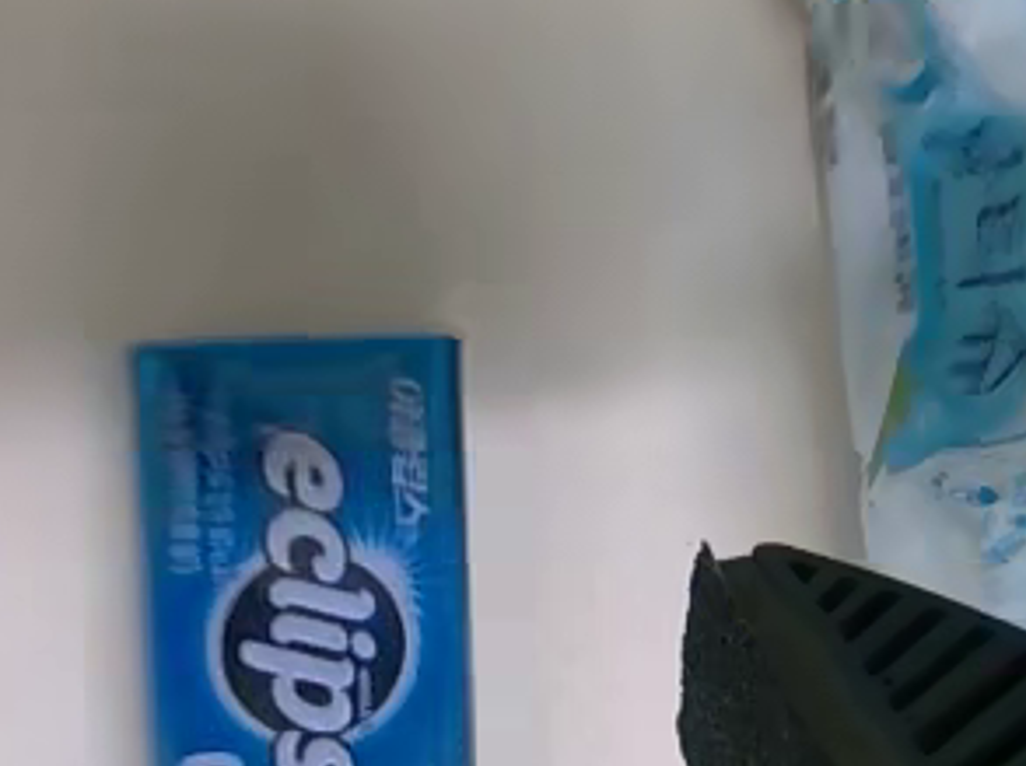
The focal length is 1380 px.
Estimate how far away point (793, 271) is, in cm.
18.3
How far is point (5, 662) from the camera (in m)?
0.177
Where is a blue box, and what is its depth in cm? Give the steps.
Pixel: (295, 456)
Opposite edges: (151, 670), (466, 656)
Span in the image = sqrt((466 - 151)^2 + (670 - 656)^2) = 315 px
Real span ≈ 3.7 cm
Distance = focal length * real span / span in the image = 1380 * 3.7 / 315 = 16.2 cm
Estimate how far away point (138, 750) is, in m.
0.179
